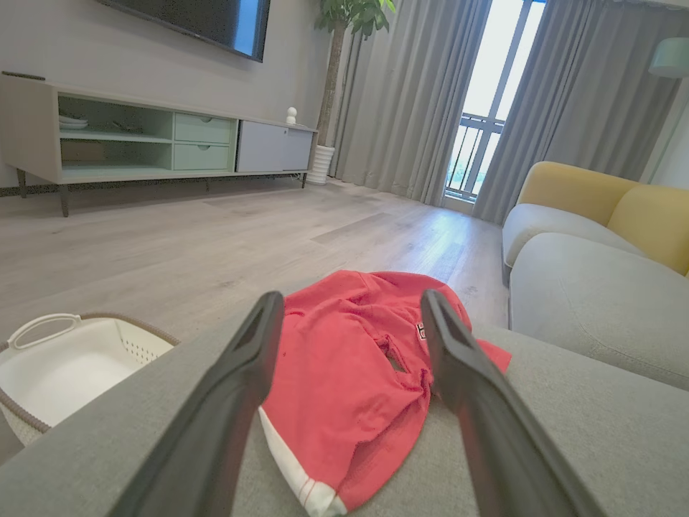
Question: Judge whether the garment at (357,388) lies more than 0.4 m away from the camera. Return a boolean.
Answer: False

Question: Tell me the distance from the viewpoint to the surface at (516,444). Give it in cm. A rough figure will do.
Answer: Depth: 6 cm.

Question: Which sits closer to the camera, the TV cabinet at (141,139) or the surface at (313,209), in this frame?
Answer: That would be the TV cabinet at (141,139).

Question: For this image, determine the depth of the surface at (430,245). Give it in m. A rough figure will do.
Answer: Approximately 2.21 m.

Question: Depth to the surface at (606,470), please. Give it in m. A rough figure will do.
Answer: That's 0.24 m.

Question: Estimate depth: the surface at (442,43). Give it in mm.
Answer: Roughly 3329 mm from the viewpoint.

